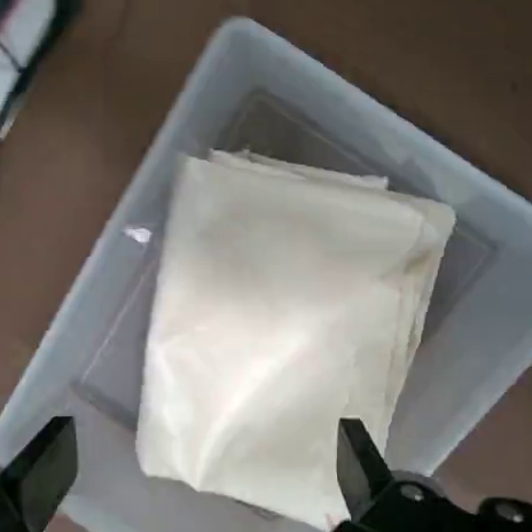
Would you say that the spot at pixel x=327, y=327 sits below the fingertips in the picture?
no
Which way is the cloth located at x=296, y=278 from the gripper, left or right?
right
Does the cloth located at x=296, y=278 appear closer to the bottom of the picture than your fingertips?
no
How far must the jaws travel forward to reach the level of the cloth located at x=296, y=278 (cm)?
~13.2 centimetres
